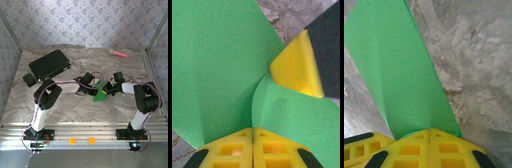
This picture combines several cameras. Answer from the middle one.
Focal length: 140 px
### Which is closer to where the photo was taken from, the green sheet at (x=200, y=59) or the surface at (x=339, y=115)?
green sheet at (x=200, y=59)

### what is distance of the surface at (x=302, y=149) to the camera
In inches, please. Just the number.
2.5

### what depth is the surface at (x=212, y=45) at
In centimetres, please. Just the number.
8.3

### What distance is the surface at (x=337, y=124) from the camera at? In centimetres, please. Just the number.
13.5

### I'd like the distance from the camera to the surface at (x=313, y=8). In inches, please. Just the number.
5.0

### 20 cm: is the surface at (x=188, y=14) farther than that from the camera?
No.

